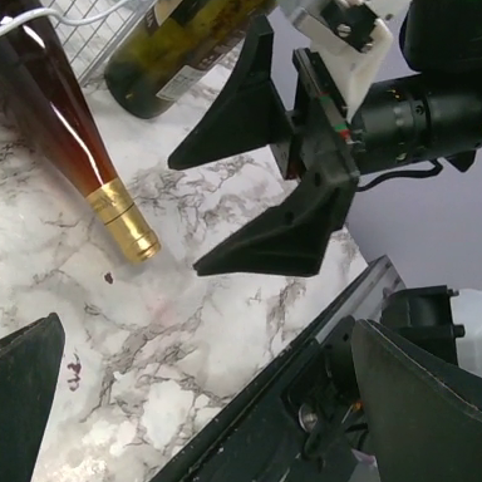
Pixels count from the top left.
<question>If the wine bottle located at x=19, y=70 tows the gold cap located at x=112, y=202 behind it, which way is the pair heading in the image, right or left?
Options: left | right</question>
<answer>left</answer>
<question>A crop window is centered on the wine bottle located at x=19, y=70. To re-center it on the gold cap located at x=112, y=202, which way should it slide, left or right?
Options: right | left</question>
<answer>right</answer>
